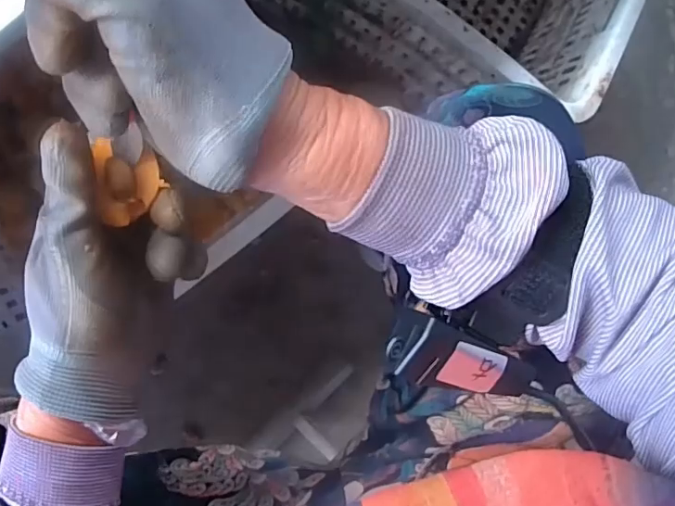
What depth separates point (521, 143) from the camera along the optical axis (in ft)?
0.69

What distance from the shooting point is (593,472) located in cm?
20.5

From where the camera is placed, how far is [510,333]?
0.24m

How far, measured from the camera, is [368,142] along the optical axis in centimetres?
19.3

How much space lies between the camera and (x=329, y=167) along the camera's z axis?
193 millimetres

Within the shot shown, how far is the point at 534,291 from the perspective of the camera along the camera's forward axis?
21.5 centimetres

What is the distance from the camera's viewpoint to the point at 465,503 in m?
0.25

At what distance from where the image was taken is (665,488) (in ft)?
0.56

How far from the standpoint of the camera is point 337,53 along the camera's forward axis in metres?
0.70
